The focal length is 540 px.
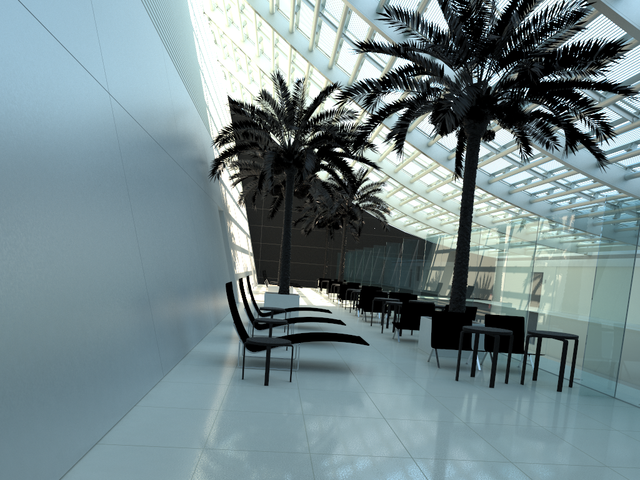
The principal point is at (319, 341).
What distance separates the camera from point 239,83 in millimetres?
33985

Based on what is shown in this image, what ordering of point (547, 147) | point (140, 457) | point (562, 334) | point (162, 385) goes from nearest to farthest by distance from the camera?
point (140, 457) → point (162, 385) → point (562, 334) → point (547, 147)

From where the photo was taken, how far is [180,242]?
932cm

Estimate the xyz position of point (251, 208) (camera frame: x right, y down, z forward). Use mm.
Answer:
(-4951, -9619, 39417)

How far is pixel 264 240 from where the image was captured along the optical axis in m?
39.8

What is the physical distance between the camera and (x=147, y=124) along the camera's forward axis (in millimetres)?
8038

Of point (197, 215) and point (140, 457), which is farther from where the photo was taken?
point (197, 215)

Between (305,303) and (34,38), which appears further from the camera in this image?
(305,303)

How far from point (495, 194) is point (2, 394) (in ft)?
71.5

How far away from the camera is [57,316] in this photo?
377cm

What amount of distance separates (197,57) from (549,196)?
13.6m

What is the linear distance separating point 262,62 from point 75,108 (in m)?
24.2

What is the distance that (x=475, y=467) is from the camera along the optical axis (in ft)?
13.9

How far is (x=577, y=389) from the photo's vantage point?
25.7ft

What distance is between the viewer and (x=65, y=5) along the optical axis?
16.5ft

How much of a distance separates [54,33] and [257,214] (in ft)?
117

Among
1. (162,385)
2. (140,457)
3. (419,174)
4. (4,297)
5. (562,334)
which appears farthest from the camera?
(419,174)

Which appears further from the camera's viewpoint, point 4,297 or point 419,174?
point 419,174

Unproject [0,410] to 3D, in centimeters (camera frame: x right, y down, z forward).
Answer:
(-168, 37, 288)

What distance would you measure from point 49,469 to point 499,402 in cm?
505

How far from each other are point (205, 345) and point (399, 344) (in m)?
4.20

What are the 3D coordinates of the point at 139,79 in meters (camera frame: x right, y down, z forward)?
(-2.64, -3.84, 7.97)

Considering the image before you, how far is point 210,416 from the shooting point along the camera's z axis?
5.09 metres
